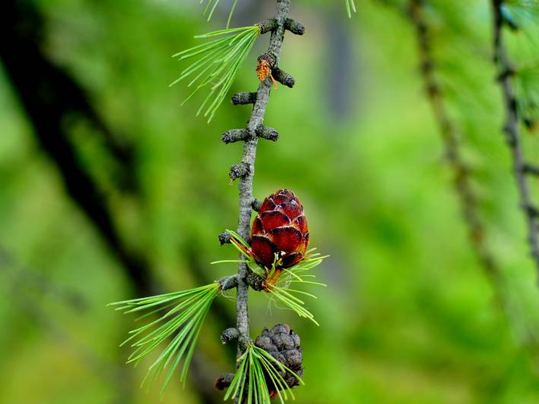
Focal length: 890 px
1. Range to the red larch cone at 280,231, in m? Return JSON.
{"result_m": 0.215}
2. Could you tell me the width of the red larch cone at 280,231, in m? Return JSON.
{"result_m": 0.014}
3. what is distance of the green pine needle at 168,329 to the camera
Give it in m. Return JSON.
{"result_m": 0.229}
